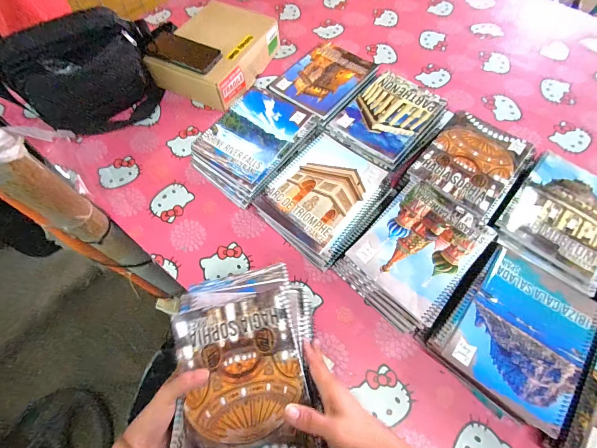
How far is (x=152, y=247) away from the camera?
549 millimetres

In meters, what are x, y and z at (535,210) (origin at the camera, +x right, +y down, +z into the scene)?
(0.388, -0.022, 0.492)

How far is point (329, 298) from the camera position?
505 millimetres

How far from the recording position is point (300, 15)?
0.872 metres

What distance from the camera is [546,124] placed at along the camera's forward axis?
0.661m

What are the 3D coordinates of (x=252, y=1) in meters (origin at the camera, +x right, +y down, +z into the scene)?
(-0.139, -0.680, 0.917)

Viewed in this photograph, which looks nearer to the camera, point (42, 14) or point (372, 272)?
point (372, 272)

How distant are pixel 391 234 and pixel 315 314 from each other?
0.179 meters

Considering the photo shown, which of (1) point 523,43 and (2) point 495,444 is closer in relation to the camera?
(2) point 495,444

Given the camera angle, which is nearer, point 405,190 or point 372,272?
point 372,272

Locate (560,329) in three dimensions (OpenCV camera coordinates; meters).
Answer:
(0.362, 0.146, 0.415)

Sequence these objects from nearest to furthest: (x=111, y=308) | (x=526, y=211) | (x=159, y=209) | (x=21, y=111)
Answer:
1. (x=526, y=211)
2. (x=159, y=209)
3. (x=21, y=111)
4. (x=111, y=308)

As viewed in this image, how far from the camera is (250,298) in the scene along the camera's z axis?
40.8cm

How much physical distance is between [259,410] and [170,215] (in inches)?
15.13

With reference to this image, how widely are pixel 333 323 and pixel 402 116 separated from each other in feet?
1.363

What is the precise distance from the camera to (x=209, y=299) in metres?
0.415

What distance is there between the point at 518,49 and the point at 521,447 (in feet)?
2.851

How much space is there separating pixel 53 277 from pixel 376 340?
156.0cm

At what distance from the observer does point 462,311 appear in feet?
1.423

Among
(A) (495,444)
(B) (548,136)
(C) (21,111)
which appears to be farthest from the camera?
(C) (21,111)

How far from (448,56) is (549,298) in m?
0.629

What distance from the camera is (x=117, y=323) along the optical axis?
1.524 m

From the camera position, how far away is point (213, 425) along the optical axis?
345 mm
